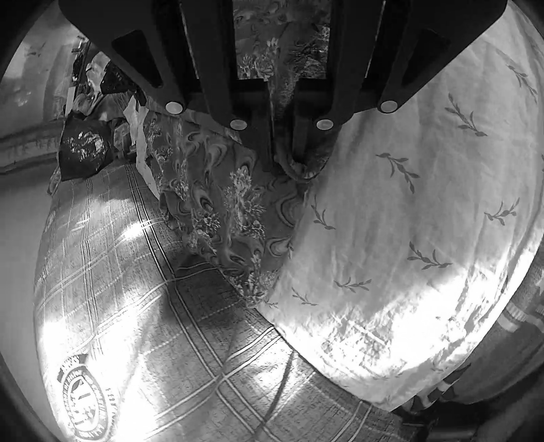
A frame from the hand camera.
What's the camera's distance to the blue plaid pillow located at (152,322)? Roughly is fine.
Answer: ~18 centimeters
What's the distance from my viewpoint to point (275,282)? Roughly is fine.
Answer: ~18 centimeters
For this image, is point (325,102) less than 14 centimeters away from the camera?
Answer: Yep
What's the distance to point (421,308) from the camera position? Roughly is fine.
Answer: ~9 centimeters
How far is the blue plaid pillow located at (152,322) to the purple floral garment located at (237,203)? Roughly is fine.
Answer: ~18 centimeters
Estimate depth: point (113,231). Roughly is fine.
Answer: ~30 centimeters
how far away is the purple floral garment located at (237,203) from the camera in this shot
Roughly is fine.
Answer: ~15 centimeters
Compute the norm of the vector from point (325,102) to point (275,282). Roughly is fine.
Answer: ~15 centimeters
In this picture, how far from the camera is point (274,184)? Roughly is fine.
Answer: ~13 centimeters
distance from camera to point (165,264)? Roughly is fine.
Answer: ~25 centimeters
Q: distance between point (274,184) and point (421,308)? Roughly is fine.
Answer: ~12 centimeters
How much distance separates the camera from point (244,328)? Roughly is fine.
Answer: ~20 centimeters
